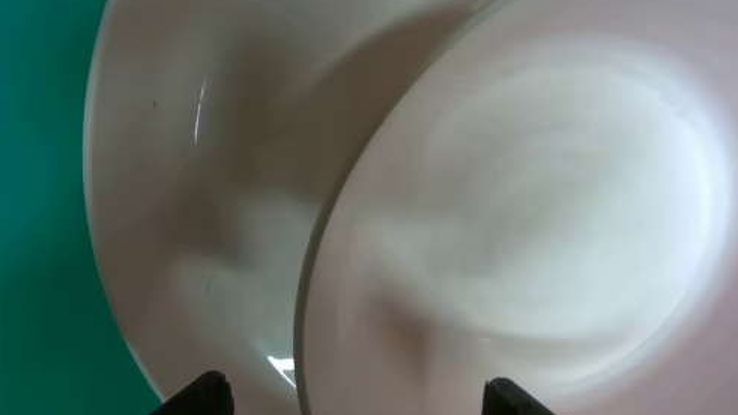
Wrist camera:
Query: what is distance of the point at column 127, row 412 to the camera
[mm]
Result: 131 mm
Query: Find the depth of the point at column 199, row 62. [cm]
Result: 9.9 cm
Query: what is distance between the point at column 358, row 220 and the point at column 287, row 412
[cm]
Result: 5.3 cm
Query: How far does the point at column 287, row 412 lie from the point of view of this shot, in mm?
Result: 122 mm
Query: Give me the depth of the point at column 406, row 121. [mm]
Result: 112 mm
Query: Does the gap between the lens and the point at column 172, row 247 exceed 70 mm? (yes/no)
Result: yes
